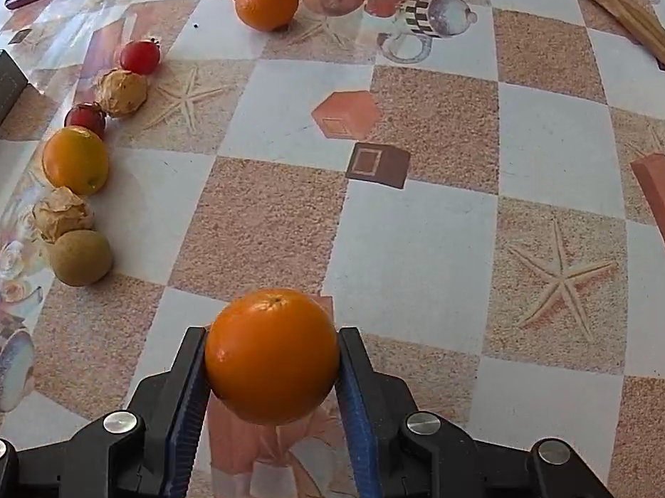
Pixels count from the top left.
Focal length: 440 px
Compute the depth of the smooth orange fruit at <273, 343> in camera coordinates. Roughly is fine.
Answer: About 0.10 m from the camera.
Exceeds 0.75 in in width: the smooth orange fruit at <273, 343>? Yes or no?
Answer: yes
